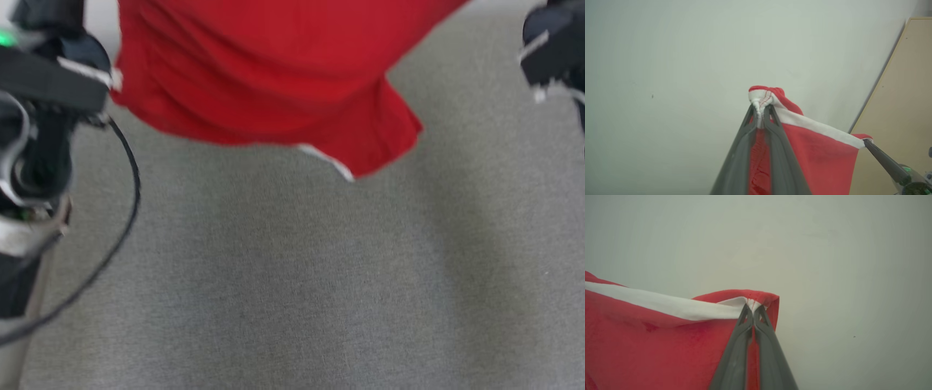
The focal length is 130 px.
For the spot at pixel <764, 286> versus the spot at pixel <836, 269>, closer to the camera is the spot at pixel <836, 269>.
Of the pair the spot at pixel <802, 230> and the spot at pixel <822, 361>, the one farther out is the spot at pixel <822, 361>.
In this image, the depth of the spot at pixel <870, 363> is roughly 455 mm.
